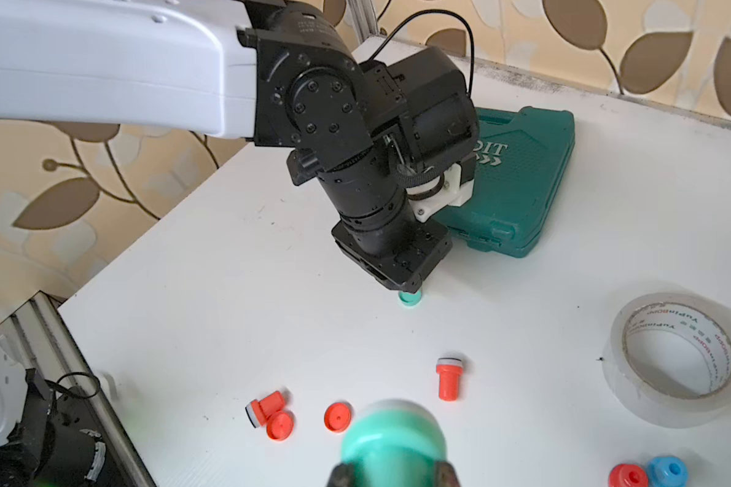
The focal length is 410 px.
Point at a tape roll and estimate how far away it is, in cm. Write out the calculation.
Pixel: (663, 397)
Endpoints: (657, 424), (697, 296)
Size in pixels = sqrt((697 - 657)^2 + (424 - 296)^2) = 134 px
Real size ≈ 11.1 cm
Depth = focal length * real size / size in pixels = 410 * 11.1 / 134 = 34.0 cm
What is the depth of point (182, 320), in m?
0.540
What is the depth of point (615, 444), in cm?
35.1
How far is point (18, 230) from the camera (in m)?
0.590
